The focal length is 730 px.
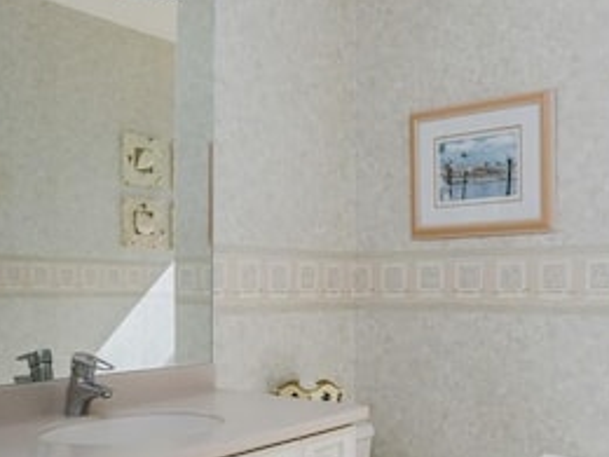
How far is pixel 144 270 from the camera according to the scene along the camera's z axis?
199 cm

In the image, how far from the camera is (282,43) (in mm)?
2425

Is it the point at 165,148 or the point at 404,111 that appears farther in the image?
the point at 404,111

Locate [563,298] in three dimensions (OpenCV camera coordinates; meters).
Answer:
(0.79, 0.22, 2.19)

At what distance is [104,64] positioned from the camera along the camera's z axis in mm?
1943

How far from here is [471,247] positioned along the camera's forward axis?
239 cm

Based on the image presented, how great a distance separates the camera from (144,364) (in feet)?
6.39

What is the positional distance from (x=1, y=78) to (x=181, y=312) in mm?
754

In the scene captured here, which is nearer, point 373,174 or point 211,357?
point 211,357

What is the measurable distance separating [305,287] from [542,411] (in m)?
0.86

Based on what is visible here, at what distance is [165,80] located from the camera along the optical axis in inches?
81.7

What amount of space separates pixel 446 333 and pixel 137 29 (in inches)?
52.7

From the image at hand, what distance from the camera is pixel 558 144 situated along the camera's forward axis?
7.33 ft

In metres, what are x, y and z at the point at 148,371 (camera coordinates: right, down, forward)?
(-0.41, 0.39, 1.95)

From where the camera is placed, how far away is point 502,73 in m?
2.36

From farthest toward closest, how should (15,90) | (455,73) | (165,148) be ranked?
1. (455,73)
2. (165,148)
3. (15,90)

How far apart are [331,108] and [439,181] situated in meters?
0.47

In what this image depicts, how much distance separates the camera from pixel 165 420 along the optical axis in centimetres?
179

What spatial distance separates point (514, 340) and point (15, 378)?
145 cm

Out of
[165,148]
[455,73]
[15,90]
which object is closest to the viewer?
[15,90]

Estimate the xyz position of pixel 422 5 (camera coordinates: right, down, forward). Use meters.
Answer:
(0.41, -0.76, 2.56)

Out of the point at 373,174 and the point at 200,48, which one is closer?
the point at 200,48

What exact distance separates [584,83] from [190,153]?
3.89 feet
